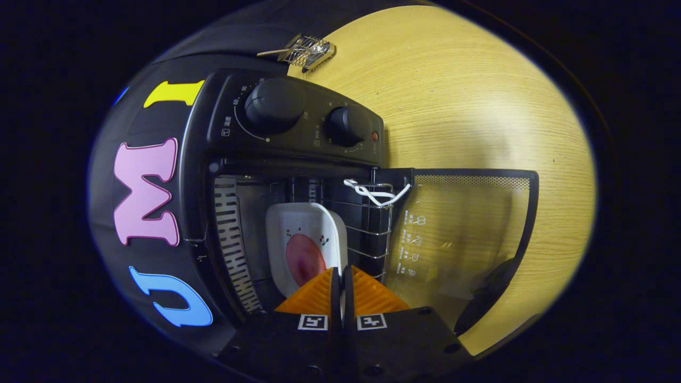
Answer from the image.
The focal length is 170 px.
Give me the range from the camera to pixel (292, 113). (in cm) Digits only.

8.2

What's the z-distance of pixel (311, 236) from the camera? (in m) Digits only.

0.173

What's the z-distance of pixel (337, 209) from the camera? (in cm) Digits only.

18.8

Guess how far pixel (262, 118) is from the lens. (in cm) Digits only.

7.4

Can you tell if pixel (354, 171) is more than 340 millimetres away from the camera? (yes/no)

No

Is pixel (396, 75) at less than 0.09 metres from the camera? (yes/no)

No

